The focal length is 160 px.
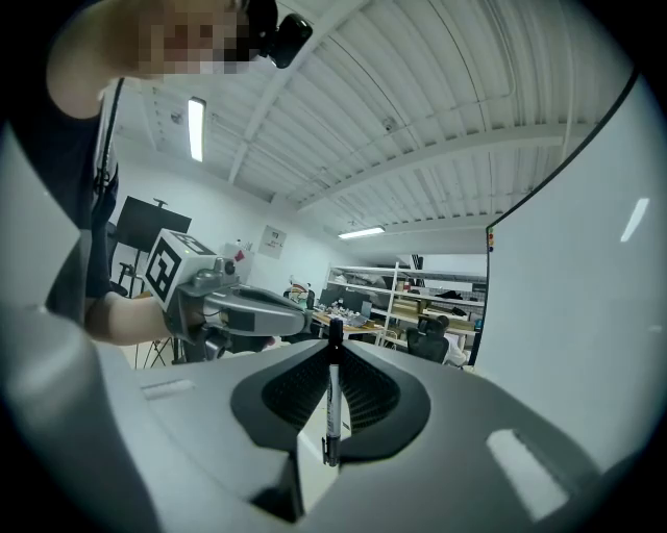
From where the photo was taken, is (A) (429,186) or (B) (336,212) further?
(B) (336,212)

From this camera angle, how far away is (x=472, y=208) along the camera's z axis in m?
1.913

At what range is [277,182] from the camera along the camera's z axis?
8.576 ft

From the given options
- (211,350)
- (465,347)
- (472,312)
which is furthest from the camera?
(472,312)

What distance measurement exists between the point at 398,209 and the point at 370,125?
64.04 inches

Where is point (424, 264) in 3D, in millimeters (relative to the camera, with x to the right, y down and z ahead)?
(2969, 48, 4865)

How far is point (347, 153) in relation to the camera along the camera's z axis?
1.724 m

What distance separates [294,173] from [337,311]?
2.497 m

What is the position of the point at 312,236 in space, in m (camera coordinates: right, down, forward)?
(-0.557, -0.616, 3.546)

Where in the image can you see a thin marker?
(332, 401)

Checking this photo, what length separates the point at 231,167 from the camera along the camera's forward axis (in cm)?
219.5

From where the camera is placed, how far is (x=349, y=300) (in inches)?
114.88

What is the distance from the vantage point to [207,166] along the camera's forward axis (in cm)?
214.1

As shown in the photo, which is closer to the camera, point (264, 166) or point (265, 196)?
point (264, 166)

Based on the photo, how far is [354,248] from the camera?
174.38 inches

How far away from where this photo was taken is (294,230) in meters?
3.221

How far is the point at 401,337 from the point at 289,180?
3.323 metres

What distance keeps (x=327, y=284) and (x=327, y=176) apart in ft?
8.239
